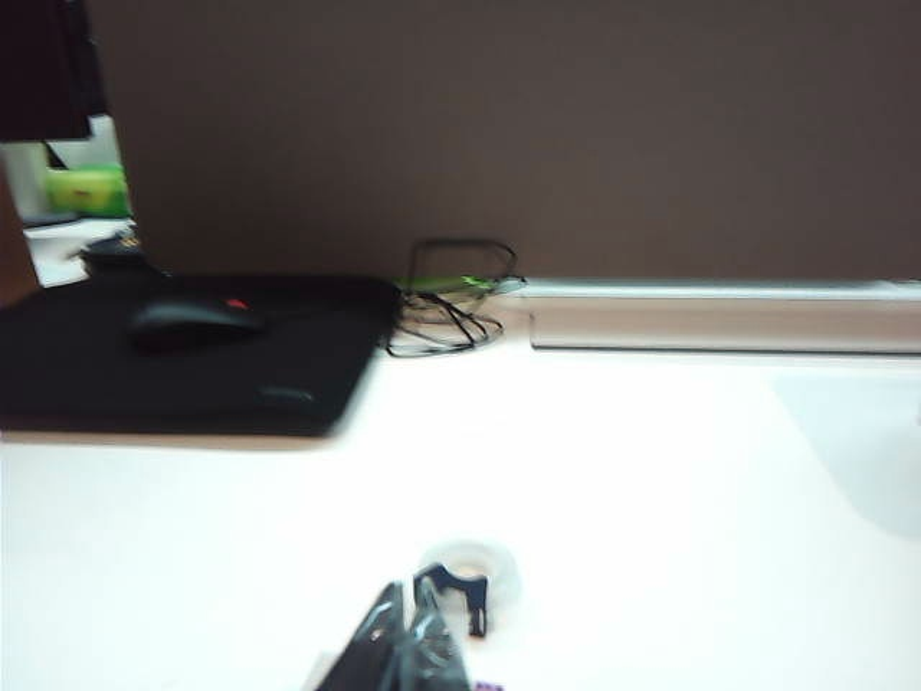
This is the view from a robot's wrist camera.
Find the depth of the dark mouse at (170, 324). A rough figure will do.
52 cm
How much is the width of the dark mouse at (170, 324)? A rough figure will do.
4 cm
